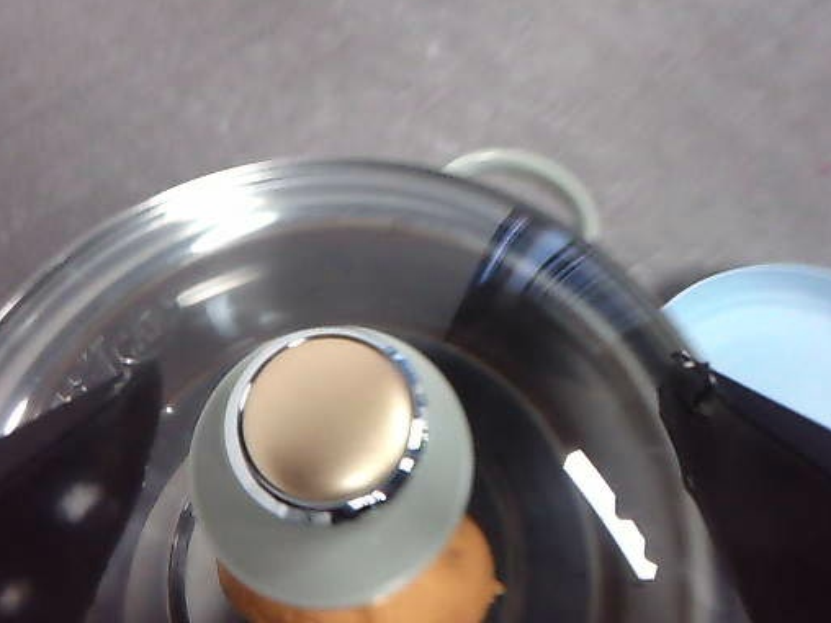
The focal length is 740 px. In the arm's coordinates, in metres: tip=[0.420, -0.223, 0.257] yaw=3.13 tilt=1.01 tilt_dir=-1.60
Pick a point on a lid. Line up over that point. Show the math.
Lid: pixel (247, 255)
Spot straight below the gripper: (412, 467)
Offset right in the picture ≈ -0.061 m
Offset up in the picture ≈ 0.102 m
Picture right, in the arm's axes = (cos(yaw), sin(yaw)) = (cos(3.13), sin(3.13)) = (-1.000, 0.012)
Picture up, in the arm's axes = (-sin(yaw), cos(yaw)) = (-0.012, -1.000)
Move = offset right × picture right + offset up × picture up = -0.061 × (-1.000, 0.012) + 0.102 × (-0.012, -1.000) = (0.060, -0.103) m
Target = tip + move = (0.420, -0.223) + (0.060, -0.103) = (0.480, -0.326) m
Length of the move = √(0.060² + (-0.103)²) = 0.119 m
Lined up before the move (within 0.02 m)? 0.119 ≥ 0.02, so no
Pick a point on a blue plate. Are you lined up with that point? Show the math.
Blue plate: pixel (822, 340)
Spot straight below the gripper: (412, 467)
Offset right in the picture ≈ 0.219 m
Offset up in the picture ≈ 0.134 m
Picture right, in the arm's axes = (cos(yaw), sin(yaw)) = (cos(3.13), sin(3.13)) = (-1.000, 0.012)
Picture up, in the arm's axes = (-sin(yaw), cos(yaw)) = (-0.012, -1.000)
Move = offset right × picture right + offset up × picture up = 0.219 × (-1.000, 0.012) + 0.134 × (-0.012, -1.000) = (-0.221, -0.131) m
Target = tip + move = (0.420, -0.223) + (-0.221, -0.131) = (0.199, -0.354) m
Length of the move = √((-0.221)² + (-0.131)²) = 0.257 m
Lined up (within 0.02 m)? 0.257 ≥ 0.02, so no
